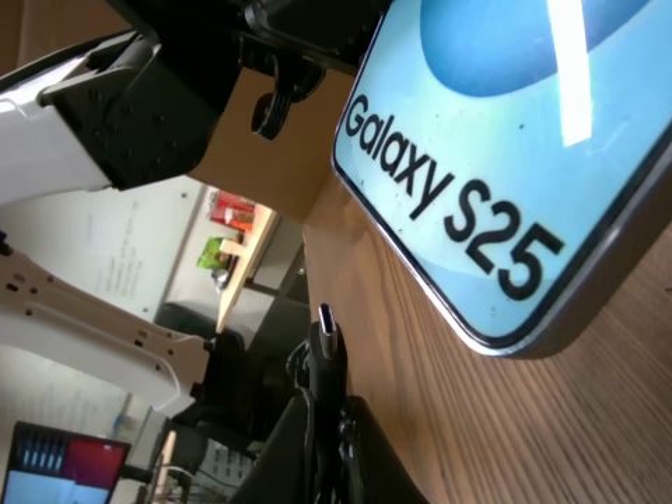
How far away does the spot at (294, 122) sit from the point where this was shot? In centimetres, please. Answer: ~84.7 cm
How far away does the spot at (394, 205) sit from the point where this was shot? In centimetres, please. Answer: ~6.9 cm
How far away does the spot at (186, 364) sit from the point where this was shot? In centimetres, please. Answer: ~41.1 cm
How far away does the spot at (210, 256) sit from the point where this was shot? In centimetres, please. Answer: ~249.8 cm
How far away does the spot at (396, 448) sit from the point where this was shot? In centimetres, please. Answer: ~37.7 cm
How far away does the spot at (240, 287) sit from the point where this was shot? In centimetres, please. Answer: ~223.5 cm
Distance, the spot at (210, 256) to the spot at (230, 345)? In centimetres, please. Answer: ~211.3 cm
